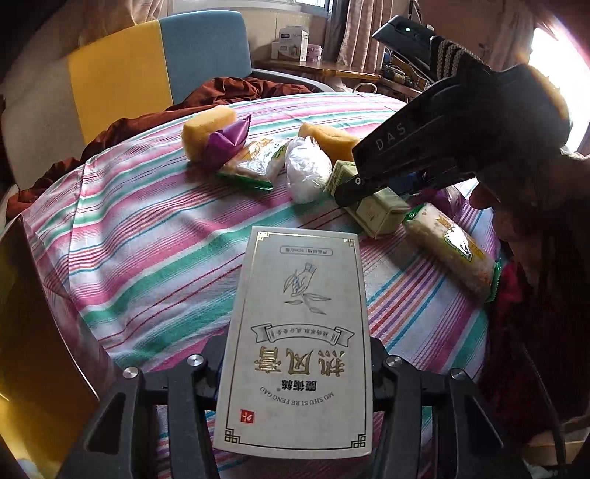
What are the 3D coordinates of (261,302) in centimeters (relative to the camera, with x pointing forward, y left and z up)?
(9.0, 1.3, -1.8)

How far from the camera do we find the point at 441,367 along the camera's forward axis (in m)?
0.115

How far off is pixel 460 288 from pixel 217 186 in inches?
9.49

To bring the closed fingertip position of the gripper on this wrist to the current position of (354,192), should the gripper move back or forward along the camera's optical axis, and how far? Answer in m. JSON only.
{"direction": "forward", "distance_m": 0.033}

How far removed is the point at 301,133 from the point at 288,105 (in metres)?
0.217

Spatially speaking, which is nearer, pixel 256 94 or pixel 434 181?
pixel 434 181

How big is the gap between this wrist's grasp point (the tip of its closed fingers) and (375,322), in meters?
0.053

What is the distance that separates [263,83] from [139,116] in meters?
0.445

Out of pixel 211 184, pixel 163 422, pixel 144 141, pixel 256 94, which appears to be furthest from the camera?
pixel 256 94

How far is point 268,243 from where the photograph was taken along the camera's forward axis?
110 millimetres

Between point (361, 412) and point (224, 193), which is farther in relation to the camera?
point (224, 193)

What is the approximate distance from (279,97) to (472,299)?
0.513 metres

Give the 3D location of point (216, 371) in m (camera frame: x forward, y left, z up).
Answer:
(0.073, 0.028, -0.042)

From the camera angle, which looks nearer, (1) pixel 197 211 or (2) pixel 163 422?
(2) pixel 163 422

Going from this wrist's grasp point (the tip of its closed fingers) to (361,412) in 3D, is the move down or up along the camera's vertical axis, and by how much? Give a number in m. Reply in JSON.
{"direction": "down", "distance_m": 0.017}

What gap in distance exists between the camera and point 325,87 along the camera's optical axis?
598mm

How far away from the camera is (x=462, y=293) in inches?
5.86

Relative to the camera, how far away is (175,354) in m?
0.112

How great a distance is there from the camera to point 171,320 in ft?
0.404

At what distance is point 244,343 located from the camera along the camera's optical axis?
79 millimetres

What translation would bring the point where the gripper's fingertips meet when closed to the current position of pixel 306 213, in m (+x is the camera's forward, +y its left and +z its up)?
(0.059, -0.011, 0.072)

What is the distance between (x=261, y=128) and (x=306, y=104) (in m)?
0.176

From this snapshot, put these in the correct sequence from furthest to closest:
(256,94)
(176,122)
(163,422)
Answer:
1. (256,94)
2. (176,122)
3. (163,422)

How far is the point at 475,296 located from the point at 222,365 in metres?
0.198

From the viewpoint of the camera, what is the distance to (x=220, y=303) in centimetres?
13.3

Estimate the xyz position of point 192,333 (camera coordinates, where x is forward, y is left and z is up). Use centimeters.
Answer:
(12.0, 6.0, -4.5)

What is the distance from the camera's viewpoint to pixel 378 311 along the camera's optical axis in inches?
5.46
